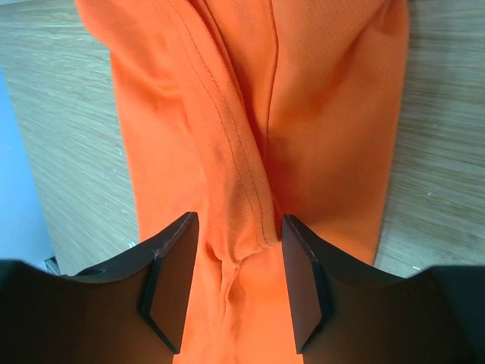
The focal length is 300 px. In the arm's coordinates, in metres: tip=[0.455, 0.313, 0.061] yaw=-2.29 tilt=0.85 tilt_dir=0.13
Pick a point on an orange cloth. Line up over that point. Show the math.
Orange cloth: pixel (326, 114)
Where the gripper would land: (248, 212)
Gap right in the picture ~ 0.029 m
Gap up in the picture ~ 0.051 m
Picture right, in the arm's axes = (cos(yaw), sin(yaw)) = (cos(-2.29), sin(-2.29)) = (-0.659, -0.752)
Picture up, in the arm's axes = (-sin(yaw), cos(yaw)) = (0.752, -0.659)
Move = gap right * picture right + gap up * picture up = 0.029 * (-0.659, -0.752) + 0.051 * (0.752, -0.659) = (0.019, -0.055) m
Goal = tip + move = (0.455, 0.313) + (0.019, -0.055) = (0.474, 0.258) m
Distance to move = sqrt(0.019**2 + (-0.055)**2) = 0.058 m
Lined up before the move (within 0.02 m)? 0.058 >= 0.02, so no
